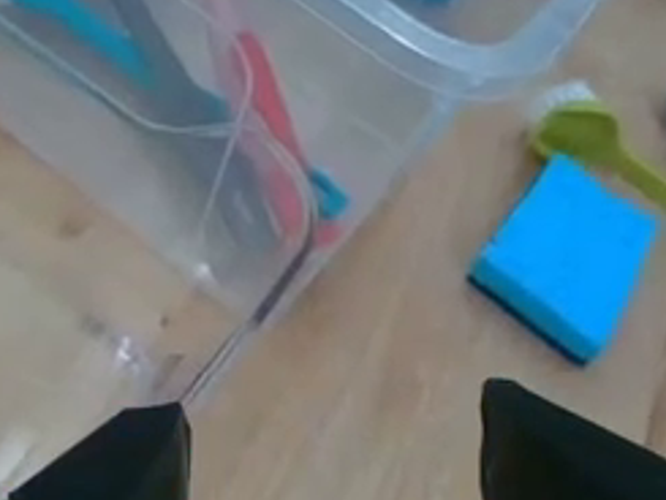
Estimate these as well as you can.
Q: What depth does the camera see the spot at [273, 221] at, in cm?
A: I'd estimate 29.1 centimetres.
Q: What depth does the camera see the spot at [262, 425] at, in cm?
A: I'd estimate 30.1 centimetres.
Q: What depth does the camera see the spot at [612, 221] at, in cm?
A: I'd estimate 42.9 centimetres.
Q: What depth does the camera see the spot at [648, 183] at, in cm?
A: I'd estimate 46.6 centimetres.
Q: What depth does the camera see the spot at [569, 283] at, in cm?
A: I'd estimate 38.9 centimetres.
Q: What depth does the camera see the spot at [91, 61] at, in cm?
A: I'd estimate 28.1 centimetres.
